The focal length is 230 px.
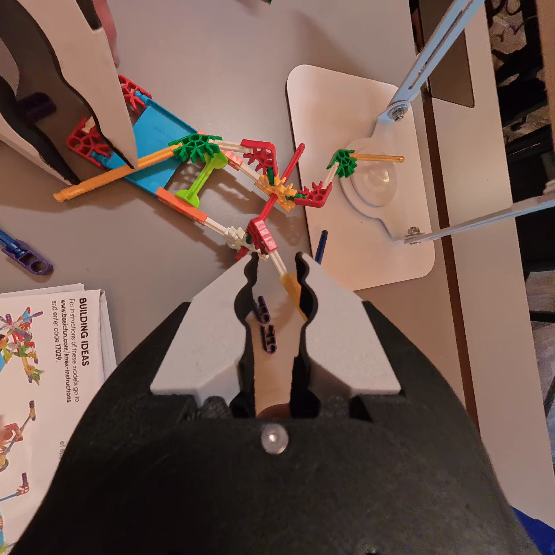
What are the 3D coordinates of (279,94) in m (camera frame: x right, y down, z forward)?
(0.002, -0.173, 0.220)

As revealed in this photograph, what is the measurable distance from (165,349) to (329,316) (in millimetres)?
57

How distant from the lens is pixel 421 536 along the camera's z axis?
0.038 meters

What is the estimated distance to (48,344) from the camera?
132mm

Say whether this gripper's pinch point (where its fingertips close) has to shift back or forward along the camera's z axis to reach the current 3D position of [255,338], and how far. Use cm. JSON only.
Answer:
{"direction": "forward", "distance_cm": 4.4}

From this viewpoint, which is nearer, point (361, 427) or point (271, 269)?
point (361, 427)

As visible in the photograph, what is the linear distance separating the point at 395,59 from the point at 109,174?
1.132 feet

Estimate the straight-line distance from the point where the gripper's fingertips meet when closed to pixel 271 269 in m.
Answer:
0.055

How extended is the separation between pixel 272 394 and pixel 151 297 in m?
0.125

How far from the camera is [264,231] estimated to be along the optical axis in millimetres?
138

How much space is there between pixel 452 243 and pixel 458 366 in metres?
0.155

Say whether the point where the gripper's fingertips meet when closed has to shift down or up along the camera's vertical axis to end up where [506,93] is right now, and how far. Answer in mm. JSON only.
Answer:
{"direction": "up", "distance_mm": 1091}

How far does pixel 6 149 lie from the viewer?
0.145 m

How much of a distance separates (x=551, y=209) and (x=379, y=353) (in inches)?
53.33

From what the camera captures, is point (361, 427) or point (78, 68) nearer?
point (361, 427)

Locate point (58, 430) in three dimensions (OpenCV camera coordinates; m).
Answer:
(-0.122, 0.085, 0.130)

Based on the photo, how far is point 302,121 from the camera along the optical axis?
0.736 ft

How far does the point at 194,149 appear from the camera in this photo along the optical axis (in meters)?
0.164

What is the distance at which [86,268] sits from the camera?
15.6 cm

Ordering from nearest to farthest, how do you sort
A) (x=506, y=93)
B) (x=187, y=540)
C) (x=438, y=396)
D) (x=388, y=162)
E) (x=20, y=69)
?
(x=187, y=540)
(x=438, y=396)
(x=20, y=69)
(x=388, y=162)
(x=506, y=93)

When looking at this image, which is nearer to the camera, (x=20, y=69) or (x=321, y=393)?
(x=321, y=393)

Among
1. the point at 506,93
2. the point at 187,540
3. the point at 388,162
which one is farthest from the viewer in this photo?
the point at 506,93

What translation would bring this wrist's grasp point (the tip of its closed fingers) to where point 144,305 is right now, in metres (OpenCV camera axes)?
(-0.096, 0.035, 0.015)

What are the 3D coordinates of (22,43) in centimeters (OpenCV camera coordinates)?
(-16.5, -15.2, 15.1)

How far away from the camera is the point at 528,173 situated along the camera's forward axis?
0.921 meters

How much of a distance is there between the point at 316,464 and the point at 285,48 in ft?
1.031

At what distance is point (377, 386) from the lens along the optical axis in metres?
0.064
